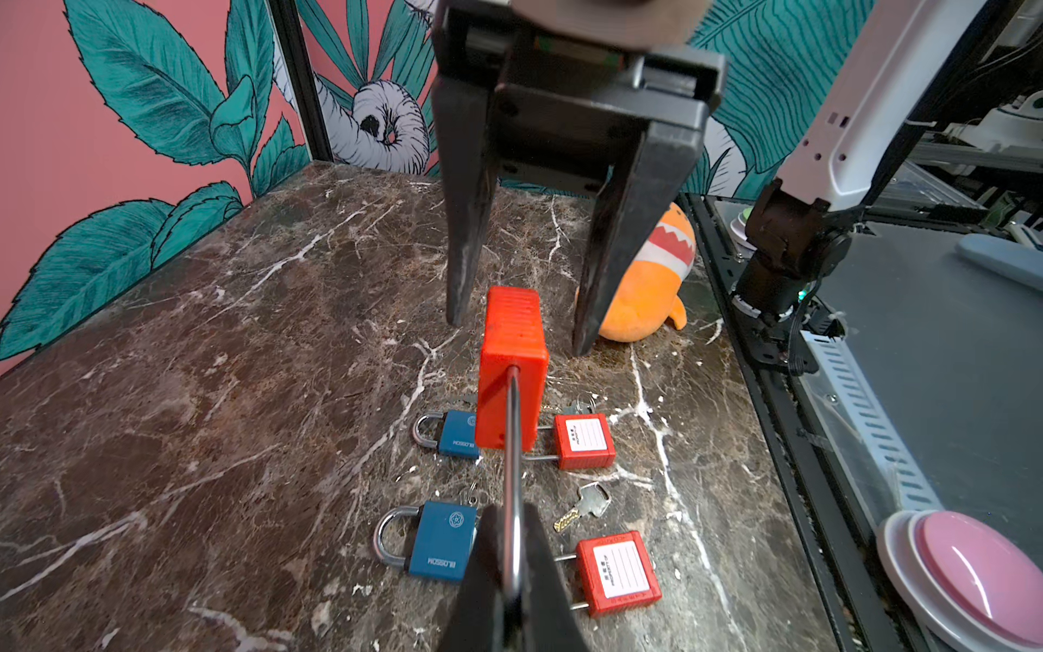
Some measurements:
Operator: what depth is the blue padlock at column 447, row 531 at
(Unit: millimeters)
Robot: Depth: 256 mm.
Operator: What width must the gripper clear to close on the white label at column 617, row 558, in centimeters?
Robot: 3.0 cm wide.
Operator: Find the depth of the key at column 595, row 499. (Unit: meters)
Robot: Its depth is about 0.292 m.
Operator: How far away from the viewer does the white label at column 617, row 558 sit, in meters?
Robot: Its depth is about 0.248 m.
